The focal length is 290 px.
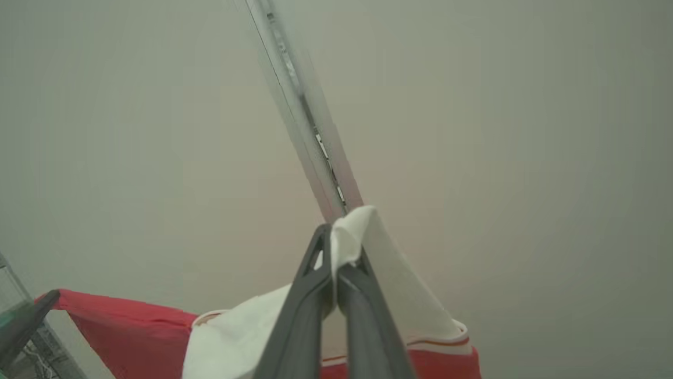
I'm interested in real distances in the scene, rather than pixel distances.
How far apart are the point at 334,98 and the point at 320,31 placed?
0.10m

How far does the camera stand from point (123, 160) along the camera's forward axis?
565 millimetres

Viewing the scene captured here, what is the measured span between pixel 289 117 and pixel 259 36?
13.5 centimetres

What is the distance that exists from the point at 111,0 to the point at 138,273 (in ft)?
1.79

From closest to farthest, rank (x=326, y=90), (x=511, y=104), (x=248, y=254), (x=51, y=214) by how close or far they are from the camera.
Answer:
(x=511, y=104), (x=326, y=90), (x=248, y=254), (x=51, y=214)

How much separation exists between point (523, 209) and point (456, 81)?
206 mm

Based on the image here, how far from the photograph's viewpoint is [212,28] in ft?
1.52

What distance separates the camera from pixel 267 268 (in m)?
0.54

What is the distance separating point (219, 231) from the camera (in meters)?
0.55

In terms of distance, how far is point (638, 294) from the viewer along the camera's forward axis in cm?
39.7

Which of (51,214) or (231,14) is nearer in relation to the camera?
(231,14)

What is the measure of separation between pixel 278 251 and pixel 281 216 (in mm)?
69

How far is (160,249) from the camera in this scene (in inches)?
23.41

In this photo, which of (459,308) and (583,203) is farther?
(459,308)

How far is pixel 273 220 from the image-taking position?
0.52 m

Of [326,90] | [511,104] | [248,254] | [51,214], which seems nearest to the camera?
[511,104]

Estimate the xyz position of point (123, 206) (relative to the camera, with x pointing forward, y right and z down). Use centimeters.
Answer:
(59.3, -45.1, 3.7)

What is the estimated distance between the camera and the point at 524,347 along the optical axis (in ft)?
1.52

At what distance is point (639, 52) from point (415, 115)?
27.7 cm

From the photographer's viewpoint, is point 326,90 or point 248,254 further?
point 248,254

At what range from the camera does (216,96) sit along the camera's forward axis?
1.609ft

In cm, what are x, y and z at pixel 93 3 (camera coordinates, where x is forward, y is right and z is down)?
(49.4, -44.9, -34.4)

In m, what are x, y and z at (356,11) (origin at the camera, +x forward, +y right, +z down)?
(0.410, 0.028, -0.257)
